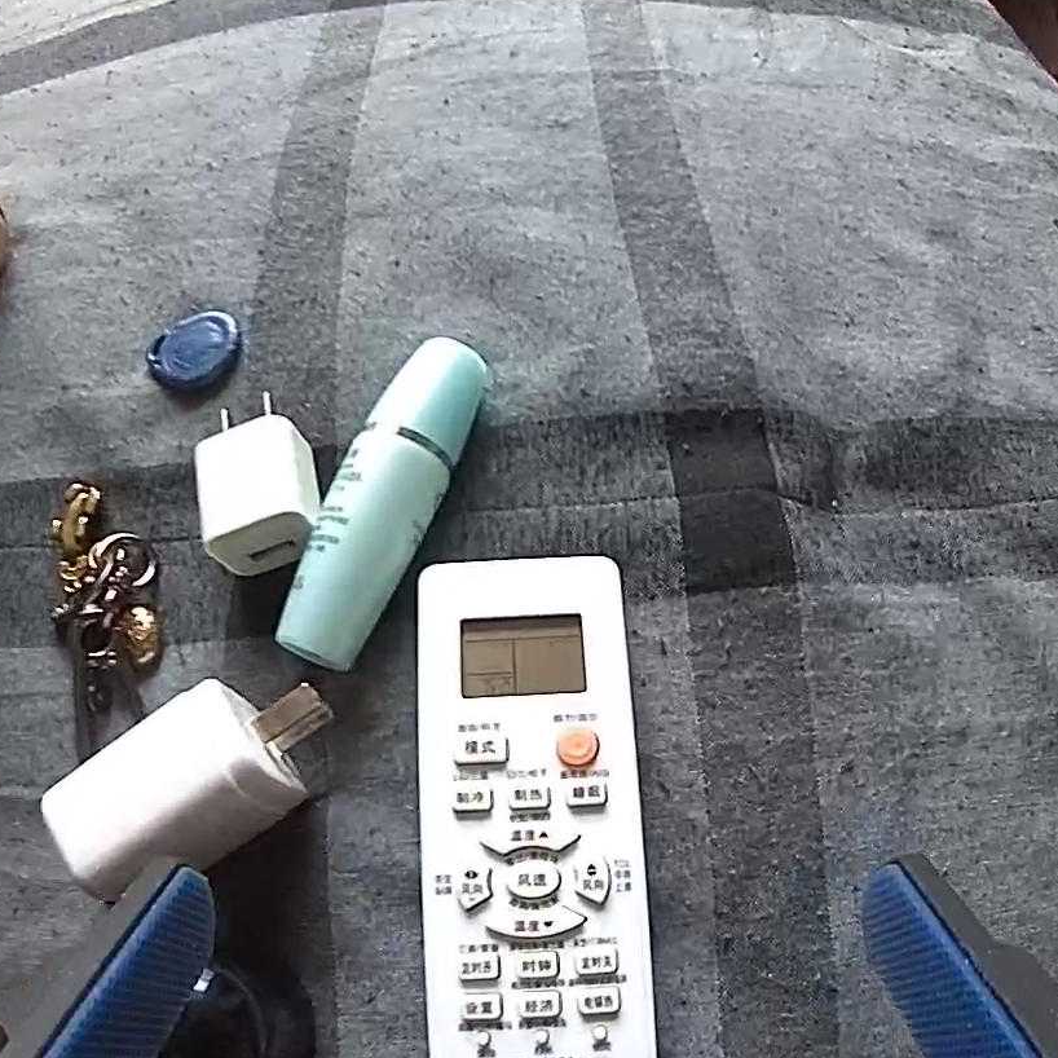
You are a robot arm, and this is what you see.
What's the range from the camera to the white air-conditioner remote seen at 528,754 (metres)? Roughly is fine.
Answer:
0.17 m, roughly.
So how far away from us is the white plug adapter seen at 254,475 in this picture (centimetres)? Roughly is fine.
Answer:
The depth is 18 cm.
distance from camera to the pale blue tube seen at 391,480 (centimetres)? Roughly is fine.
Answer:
Around 18 cm.
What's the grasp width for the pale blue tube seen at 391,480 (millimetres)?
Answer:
Maybe 25 mm.
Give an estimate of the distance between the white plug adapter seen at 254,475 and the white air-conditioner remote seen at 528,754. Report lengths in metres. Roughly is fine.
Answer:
roughly 0.09 m
